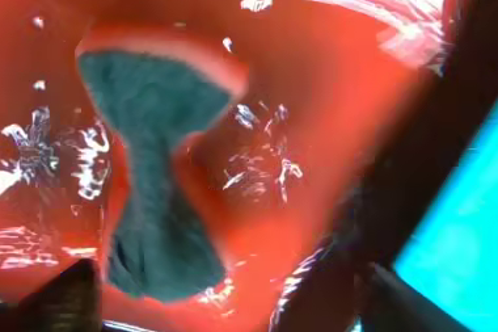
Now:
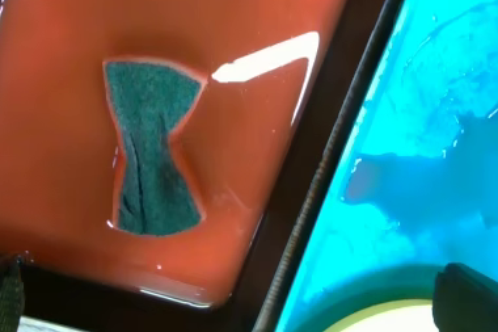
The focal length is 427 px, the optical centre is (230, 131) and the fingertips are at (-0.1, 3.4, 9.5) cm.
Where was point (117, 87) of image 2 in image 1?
[100, 93]
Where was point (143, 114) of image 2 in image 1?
[139, 141]
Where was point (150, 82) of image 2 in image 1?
[151, 88]
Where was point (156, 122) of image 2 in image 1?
[158, 150]
